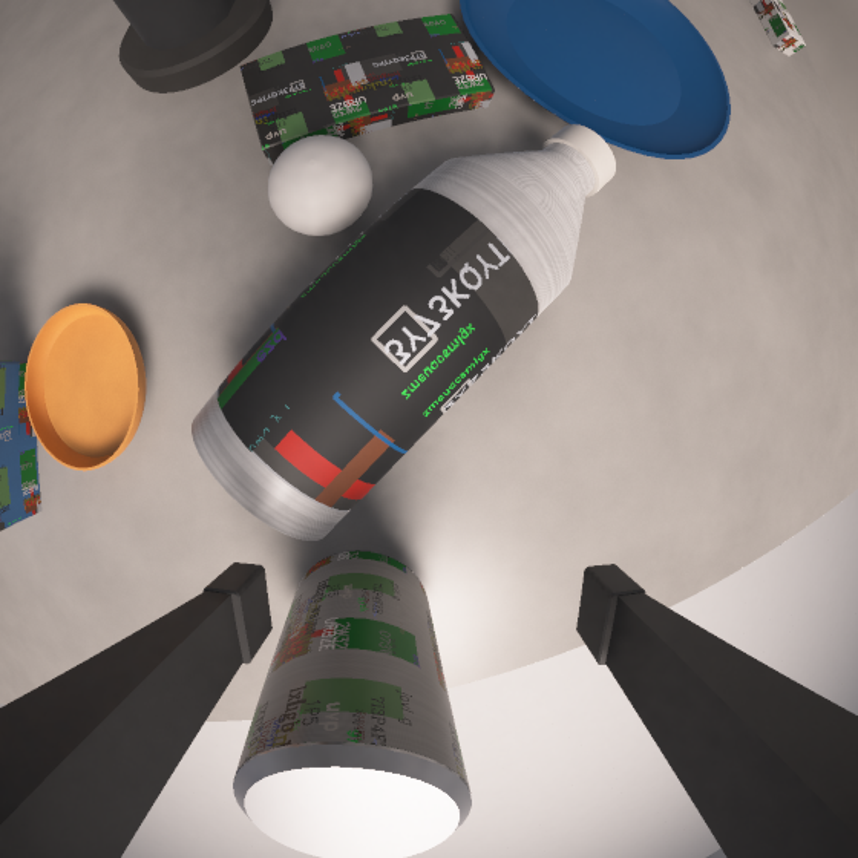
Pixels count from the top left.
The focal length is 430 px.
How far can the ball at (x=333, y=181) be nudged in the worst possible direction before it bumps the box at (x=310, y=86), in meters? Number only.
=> 0.010
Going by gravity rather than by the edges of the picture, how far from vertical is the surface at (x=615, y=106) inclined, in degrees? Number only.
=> 90
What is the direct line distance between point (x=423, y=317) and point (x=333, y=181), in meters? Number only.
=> 0.067
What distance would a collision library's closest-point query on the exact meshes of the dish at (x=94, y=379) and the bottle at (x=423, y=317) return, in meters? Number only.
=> 0.043
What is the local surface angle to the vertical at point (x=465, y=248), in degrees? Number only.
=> 88
